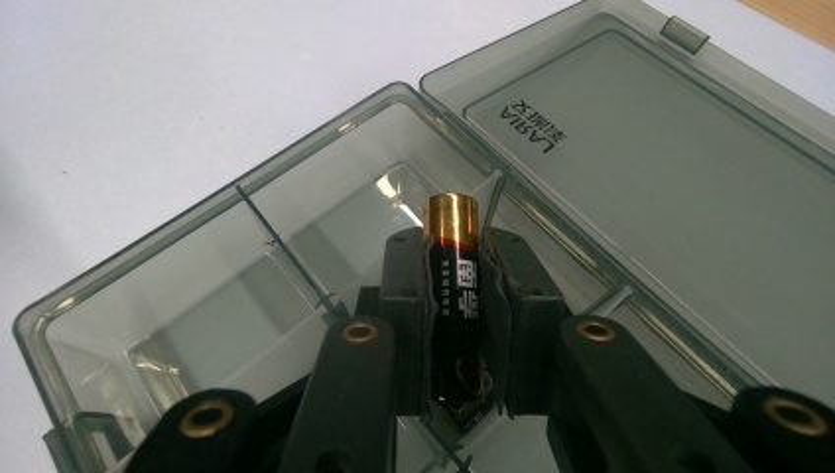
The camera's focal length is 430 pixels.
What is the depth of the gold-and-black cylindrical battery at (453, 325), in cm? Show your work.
Real span ≈ 4.4 cm
Edges: (450, 193), (455, 404)
Apparent span = √((455 − 450)² + (404 − 193)²) = 211 px
Depth = focal length × real span ÷ apparent span = 430 × 4.4 ÷ 211 = 9.0 cm
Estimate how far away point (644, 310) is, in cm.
11.5
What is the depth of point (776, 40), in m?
0.21
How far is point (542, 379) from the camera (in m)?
0.07
